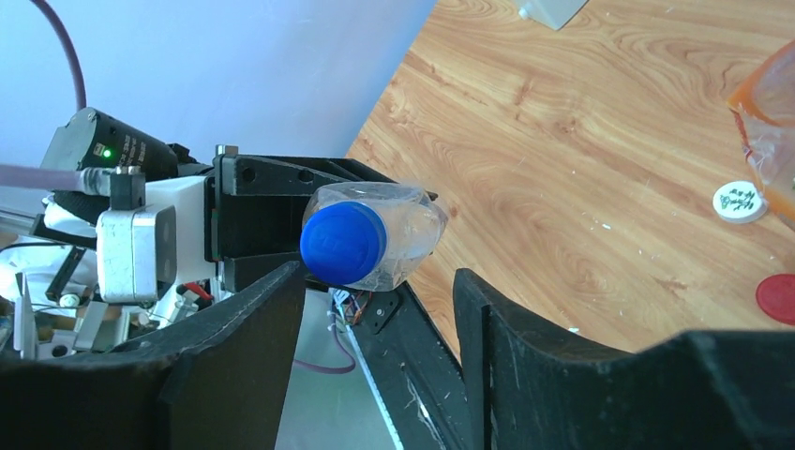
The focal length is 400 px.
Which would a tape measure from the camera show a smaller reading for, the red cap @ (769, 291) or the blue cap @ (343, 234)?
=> The blue cap
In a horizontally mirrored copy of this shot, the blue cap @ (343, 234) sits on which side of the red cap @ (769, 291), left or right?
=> Right
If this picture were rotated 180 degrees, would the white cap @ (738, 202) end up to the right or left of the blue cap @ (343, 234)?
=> Left
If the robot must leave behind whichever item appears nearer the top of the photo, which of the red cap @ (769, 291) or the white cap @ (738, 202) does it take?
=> The red cap
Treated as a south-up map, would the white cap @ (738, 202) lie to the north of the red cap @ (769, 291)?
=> No
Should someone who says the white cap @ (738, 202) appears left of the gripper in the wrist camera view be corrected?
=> Yes
